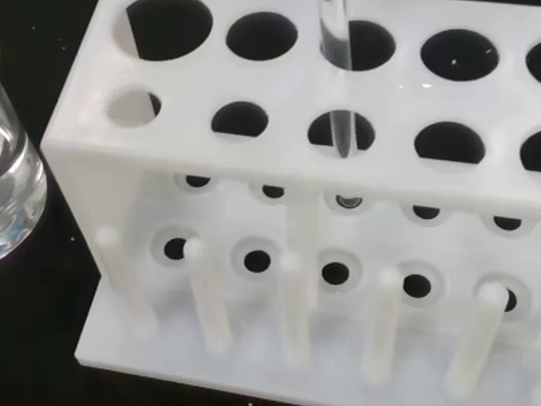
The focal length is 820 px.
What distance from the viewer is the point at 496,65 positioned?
0.776ft

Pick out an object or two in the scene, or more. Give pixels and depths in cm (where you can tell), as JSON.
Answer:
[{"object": "white plastic test tube rack", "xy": [365, 235], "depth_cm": 29.8}, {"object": "clear glass rod", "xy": [329, 8]}]

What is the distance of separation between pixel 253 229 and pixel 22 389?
99 mm

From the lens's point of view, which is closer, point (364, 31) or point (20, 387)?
point (364, 31)

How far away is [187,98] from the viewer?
0.229m

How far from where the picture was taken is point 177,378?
27.4cm

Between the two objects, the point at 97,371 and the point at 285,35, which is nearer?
the point at 285,35

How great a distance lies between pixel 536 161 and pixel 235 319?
13.2 cm

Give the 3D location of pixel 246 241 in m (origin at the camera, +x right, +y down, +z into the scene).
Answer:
(-0.009, 0.014, 0.301)

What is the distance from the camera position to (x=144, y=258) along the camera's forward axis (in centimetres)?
29.7

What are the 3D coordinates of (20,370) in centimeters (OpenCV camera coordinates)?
(-8.7, 5.8, 28.2)

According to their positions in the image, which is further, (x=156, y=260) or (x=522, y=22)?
(x=156, y=260)

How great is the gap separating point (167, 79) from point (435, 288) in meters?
0.121

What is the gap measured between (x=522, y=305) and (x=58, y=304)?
16.2 centimetres

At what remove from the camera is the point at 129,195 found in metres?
0.289

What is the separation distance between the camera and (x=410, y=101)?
0.225 m

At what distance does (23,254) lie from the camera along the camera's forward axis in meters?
0.306

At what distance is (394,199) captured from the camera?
0.215m
